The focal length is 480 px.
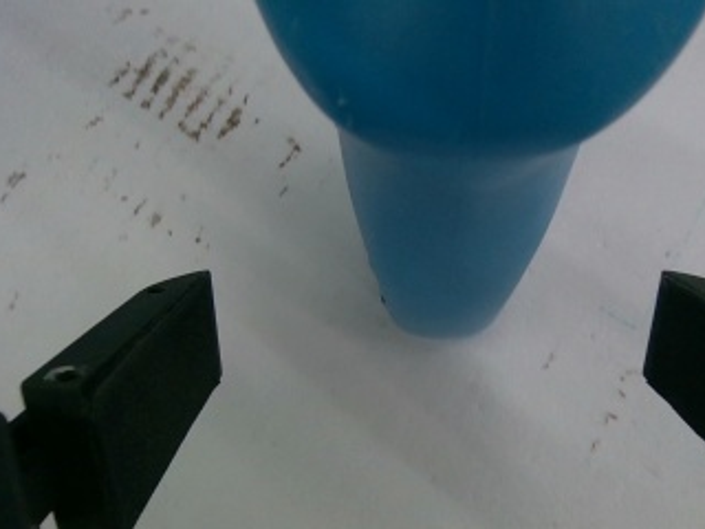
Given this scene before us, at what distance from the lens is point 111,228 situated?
21.6 centimetres

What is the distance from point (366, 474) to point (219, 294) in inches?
3.58

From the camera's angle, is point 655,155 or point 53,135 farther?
point 53,135

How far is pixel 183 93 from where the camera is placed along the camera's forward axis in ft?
0.76

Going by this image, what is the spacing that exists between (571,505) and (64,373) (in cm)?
16.0

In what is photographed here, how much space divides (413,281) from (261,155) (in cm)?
13.0

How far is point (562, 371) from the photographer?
0.17m

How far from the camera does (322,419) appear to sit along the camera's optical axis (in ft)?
0.59

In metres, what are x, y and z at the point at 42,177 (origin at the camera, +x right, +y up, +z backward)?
(-0.141, 0.040, -0.229)

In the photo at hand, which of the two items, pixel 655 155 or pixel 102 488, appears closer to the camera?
pixel 102 488

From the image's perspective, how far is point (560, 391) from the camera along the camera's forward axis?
0.551ft

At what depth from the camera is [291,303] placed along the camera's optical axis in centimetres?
19.3

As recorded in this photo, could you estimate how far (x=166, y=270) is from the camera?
0.21m

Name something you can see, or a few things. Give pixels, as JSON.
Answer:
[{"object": "bottle", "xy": [461, 166]}]

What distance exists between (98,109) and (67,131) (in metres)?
0.02

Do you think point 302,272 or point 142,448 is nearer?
point 142,448

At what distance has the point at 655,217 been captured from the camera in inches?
7.06

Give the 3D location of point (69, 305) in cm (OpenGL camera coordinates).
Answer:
(-11.8, -1.7, -20.8)
